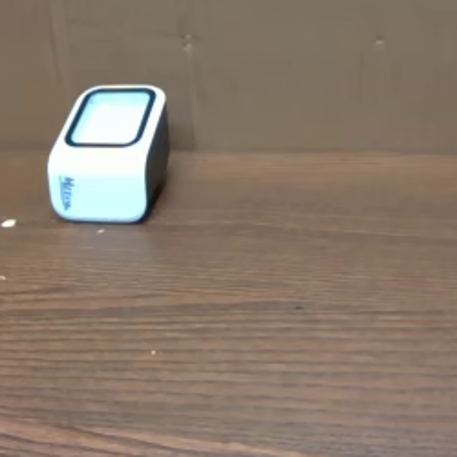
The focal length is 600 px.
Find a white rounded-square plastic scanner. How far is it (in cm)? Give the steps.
Position in the image: (108, 156)
Edges: (50, 154), (167, 154)
Size in the image = 167 - 50 = 117 px
True size ≈ 10.5 cm
Distance from the camera = focal length · true size / size in the image = 600 · 10.5 / 117 = 53.8 cm
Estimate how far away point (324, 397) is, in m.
0.333
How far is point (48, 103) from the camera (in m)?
0.685
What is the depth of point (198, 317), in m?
0.406
